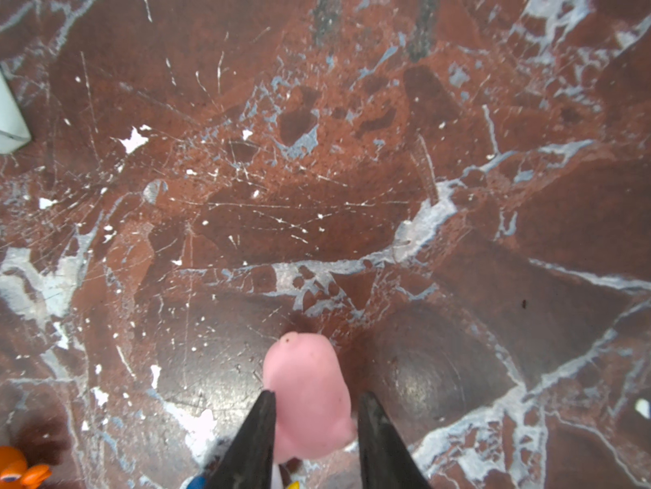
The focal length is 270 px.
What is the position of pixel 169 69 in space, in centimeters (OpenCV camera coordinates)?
(-7.0, -7.3, 12.1)

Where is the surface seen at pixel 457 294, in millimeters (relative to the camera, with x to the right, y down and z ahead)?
(56, 20, 120)

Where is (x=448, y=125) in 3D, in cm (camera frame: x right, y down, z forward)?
(5.2, -4.7, 12.0)

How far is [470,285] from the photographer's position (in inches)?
4.72

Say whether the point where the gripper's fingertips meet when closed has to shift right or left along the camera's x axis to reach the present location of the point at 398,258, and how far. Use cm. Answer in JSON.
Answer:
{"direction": "right", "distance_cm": 3.6}

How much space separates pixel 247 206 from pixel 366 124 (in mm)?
61

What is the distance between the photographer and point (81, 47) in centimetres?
12.1

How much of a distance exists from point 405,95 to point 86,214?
152 mm

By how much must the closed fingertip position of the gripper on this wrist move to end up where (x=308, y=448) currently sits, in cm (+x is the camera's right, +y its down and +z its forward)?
(-0.1, 1.9, 0.7)

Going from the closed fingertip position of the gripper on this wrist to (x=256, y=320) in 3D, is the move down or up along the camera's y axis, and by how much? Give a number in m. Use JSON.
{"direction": "up", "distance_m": 0.020}

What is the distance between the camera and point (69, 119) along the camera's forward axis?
12.1 centimetres

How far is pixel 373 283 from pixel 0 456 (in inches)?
6.76

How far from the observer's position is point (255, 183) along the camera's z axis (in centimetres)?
12.1

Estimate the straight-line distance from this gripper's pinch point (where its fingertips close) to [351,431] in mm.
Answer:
30

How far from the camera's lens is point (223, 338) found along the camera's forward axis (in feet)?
0.40

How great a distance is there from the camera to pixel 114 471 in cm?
12.2

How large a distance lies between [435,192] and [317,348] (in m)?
0.08

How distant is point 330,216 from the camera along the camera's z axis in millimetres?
120

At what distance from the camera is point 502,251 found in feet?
0.39

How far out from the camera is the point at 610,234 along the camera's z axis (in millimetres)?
119

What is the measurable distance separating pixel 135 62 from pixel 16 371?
146 millimetres

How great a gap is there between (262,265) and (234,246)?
1.5 centimetres
